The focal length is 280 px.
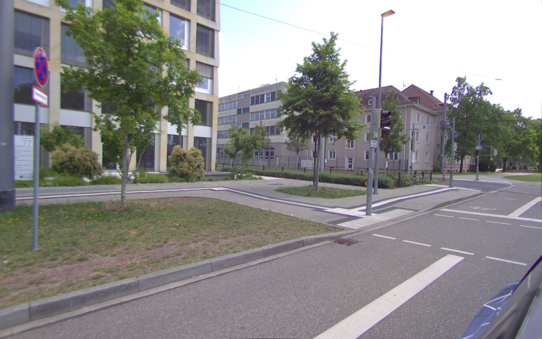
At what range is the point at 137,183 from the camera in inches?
552

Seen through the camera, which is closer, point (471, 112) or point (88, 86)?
point (88, 86)

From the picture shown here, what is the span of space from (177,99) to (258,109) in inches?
2374

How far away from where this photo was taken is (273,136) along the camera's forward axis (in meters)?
63.2

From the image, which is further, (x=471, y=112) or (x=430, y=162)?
(x=471, y=112)

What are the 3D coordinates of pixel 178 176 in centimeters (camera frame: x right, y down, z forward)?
(-519, 57, 1634)

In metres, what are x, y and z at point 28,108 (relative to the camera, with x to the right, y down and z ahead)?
(-17.06, -3.95, 19.97)

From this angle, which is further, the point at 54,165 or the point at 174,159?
the point at 174,159

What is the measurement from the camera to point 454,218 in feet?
26.8

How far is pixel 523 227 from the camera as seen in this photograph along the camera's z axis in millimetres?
6943

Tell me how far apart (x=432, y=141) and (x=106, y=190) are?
166ft

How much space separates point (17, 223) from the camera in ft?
19.2

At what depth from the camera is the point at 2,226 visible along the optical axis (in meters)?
5.65

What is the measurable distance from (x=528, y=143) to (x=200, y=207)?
92160mm

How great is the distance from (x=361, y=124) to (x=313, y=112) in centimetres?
276

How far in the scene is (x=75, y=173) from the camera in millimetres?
13350

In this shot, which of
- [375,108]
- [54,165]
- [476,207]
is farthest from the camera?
[375,108]

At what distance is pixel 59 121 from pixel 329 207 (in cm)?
2171

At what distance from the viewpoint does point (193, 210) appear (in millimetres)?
8086

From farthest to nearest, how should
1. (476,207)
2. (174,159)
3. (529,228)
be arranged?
(174,159) → (476,207) → (529,228)

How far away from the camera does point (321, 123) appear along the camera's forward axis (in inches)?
587

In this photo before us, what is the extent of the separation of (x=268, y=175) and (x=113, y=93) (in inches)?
677

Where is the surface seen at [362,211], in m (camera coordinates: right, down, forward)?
(3.00, 1.38, 8.81)
